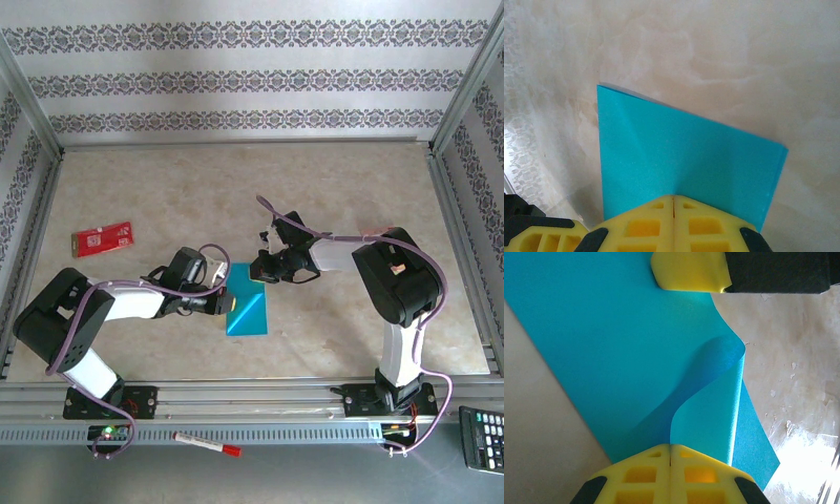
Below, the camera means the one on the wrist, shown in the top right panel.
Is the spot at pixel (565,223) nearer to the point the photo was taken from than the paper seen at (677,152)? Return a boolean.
False
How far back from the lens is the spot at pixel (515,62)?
22.1cm.
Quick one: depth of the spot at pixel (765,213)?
6.5cm.
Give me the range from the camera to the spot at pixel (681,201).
8.2cm.
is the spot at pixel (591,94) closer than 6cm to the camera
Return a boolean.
False
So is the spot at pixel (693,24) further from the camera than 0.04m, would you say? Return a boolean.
True
